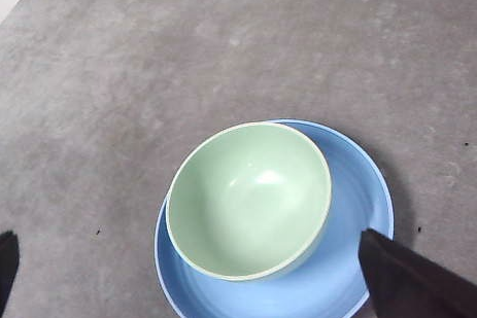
Across the image, toward the bowl located at 249,200, which way does the plate located at 350,283 need to go? Left or right? Answer: left
gripper needs to back off from the plate located at 350,283 — up or down in the frame? Answer: up
In the wrist camera image, which vertical direction is the bowl located at 249,200 from the plate located at 350,283? Reply with down or up. Answer: up
